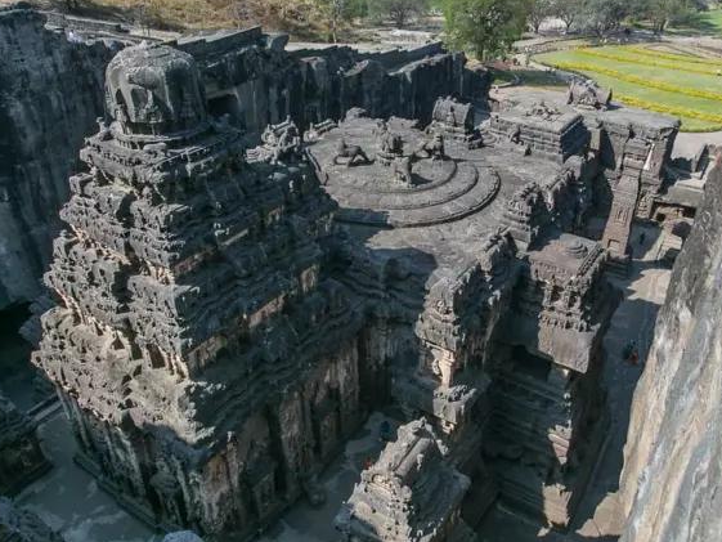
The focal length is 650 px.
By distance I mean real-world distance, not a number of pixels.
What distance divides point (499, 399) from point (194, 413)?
9.02m

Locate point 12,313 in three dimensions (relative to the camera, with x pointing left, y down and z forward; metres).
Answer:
(14.08, 1.75, 27.02)

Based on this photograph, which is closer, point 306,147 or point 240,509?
point 240,509

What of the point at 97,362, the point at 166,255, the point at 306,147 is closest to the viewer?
the point at 166,255

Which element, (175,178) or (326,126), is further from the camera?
(326,126)

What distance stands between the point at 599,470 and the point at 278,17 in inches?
2113

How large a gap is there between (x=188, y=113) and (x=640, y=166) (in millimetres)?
23420

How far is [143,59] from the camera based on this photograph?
13.1m

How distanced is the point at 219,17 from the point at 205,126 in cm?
4589

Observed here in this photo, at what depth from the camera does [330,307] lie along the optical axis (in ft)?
54.1

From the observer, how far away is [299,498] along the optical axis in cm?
1650

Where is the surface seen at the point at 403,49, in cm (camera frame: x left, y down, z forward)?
(-305, -1545, 4599)

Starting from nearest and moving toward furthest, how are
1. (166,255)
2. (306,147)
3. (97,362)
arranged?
(166,255) → (97,362) → (306,147)

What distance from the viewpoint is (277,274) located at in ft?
49.6

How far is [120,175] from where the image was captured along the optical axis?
44.0 ft

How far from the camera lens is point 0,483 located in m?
16.7

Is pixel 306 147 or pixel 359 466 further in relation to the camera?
pixel 306 147

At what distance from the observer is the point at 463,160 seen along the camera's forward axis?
78.9 feet

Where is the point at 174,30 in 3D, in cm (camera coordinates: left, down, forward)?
(1411, -1828, 5078)

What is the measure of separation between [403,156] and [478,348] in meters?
7.67

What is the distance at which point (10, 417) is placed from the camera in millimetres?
16669

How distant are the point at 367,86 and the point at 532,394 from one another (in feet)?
81.9

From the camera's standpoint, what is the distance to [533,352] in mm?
17558
